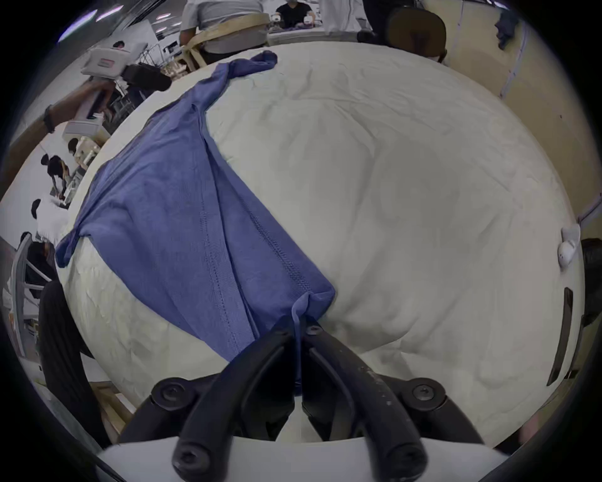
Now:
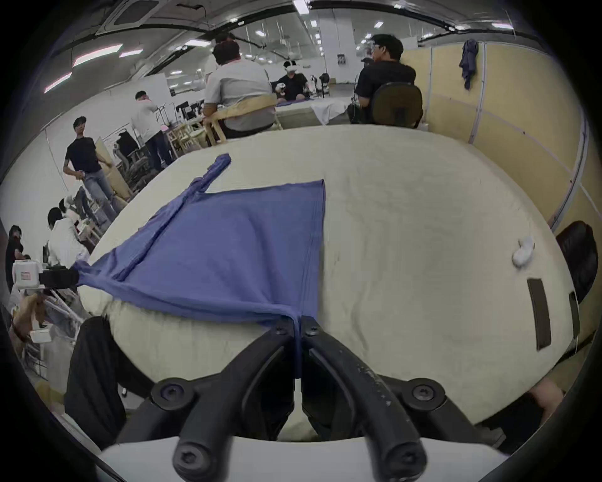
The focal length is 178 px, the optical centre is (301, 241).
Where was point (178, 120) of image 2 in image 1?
[165, 59]
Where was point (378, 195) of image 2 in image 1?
[394, 99]
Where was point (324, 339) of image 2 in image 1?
on the gripper
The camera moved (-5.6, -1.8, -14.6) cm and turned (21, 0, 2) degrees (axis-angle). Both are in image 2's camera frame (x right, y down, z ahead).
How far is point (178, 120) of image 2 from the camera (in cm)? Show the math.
In image 1: (165, 59)
Lens distortion: too large to triangulate
Estimated depth ≈ 339.1 cm
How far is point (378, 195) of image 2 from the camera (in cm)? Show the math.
In image 1: (394, 99)
Lens distortion: too large to triangulate
Estimated depth ≈ 36.9 cm
